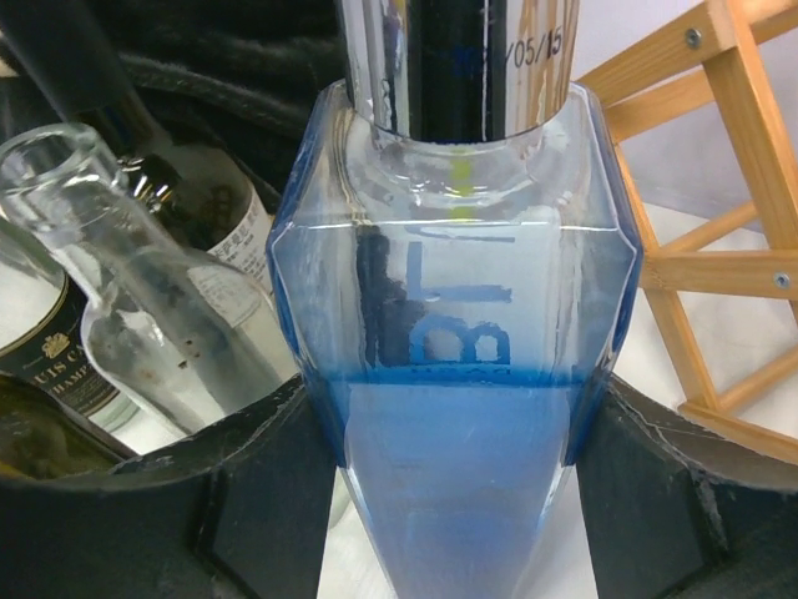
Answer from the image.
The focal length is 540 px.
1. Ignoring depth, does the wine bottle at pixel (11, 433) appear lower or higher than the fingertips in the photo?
lower
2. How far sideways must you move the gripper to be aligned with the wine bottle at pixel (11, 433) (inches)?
5.4 inches to the left
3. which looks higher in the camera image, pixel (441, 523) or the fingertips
the fingertips
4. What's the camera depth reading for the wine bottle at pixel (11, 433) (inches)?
6.4 inches
